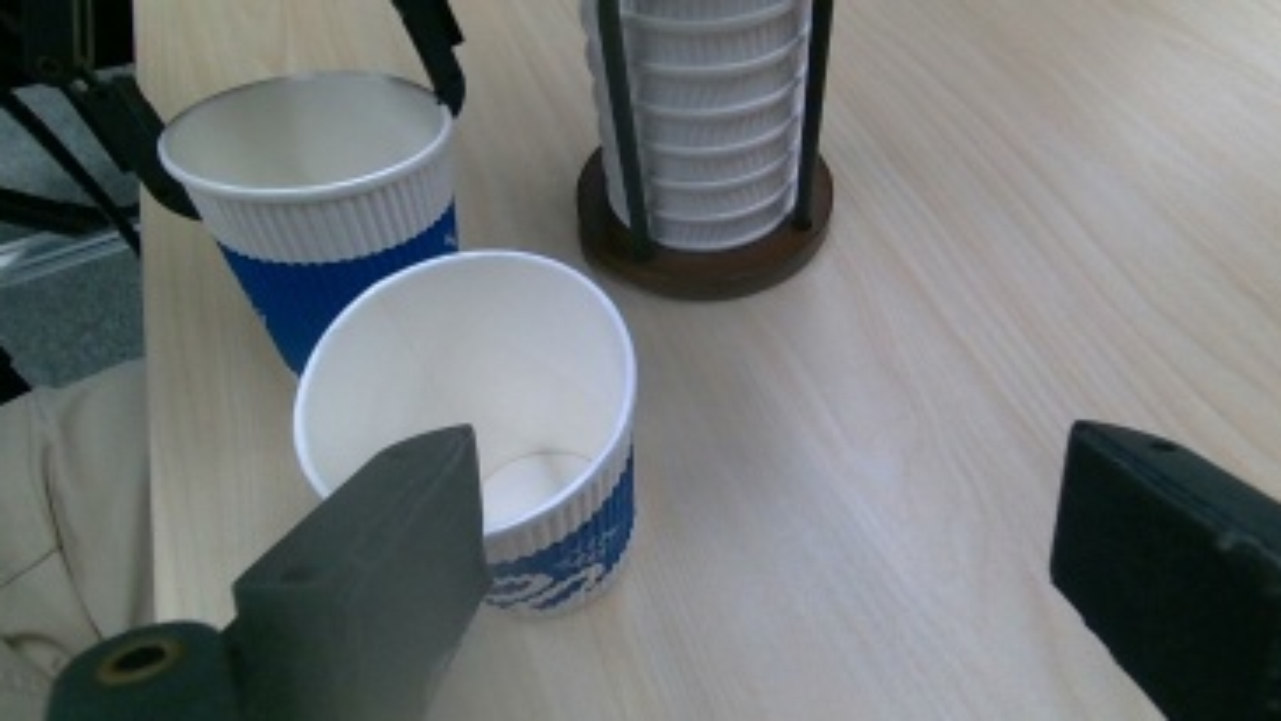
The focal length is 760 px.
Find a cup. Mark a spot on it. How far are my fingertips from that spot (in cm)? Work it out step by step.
Where the fingertips would meet: at (762, 462), depth ≈ 11.2 cm
Cup: at (302, 155), depth ≈ 25.0 cm
Ahead = object depth - fingertip depth = 25.0 - 11.2 = 13.8 cm
Right of the fingertips ≈ -14.1 cm
Down from the fingertips ≈ -9.3 cm
Total distance = √(ahead² + right² + down²) = √(13.8² + (-14.1)² + (-9.3)²) = 21.8 cm
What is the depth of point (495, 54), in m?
0.393
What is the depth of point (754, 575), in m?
0.241
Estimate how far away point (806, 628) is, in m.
0.231
